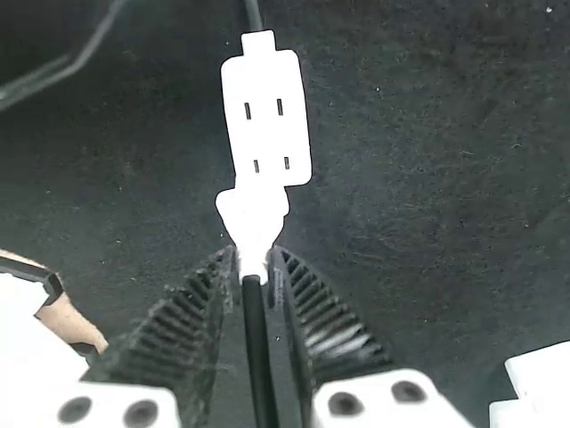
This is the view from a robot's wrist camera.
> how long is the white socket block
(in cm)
5.6 cm
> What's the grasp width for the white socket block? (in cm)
2.8 cm
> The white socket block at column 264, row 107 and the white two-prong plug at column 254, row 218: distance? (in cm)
3.9 cm
